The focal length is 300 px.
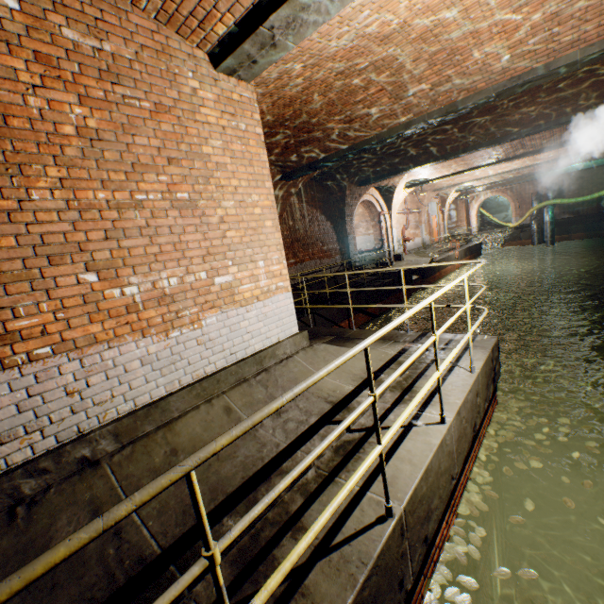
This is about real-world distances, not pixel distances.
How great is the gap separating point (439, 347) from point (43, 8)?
601 centimetres

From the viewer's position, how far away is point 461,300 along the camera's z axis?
2108 cm

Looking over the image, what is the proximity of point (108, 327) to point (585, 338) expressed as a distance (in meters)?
22.0

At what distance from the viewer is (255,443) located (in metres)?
3.02

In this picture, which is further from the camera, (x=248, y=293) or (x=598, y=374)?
(x=598, y=374)

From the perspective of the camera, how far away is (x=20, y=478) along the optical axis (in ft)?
7.58

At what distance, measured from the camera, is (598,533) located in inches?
256

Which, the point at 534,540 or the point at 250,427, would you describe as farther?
the point at 534,540

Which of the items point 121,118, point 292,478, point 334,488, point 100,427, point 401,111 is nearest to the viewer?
point 292,478

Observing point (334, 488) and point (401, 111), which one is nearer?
point (334, 488)

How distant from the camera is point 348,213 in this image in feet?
47.2

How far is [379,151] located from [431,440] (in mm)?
9994

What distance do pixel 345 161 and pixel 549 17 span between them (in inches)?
268

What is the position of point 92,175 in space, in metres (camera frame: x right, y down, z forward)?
(-1.92, -1.17, 2.77)

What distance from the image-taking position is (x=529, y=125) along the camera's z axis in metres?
9.24

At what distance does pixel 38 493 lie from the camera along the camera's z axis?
2.36 metres

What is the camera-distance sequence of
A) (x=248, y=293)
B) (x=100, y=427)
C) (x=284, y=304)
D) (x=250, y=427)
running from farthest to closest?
1. (x=284, y=304)
2. (x=248, y=293)
3. (x=100, y=427)
4. (x=250, y=427)

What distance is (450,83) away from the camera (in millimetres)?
5812

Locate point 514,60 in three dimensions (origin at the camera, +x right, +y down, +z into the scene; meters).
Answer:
(3.73, -4.22, 5.29)

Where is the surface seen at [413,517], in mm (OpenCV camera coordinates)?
(872, 1682, 2355)

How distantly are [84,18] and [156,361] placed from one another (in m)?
3.26

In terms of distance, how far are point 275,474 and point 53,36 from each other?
4.20 m

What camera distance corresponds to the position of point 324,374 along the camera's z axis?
160 centimetres
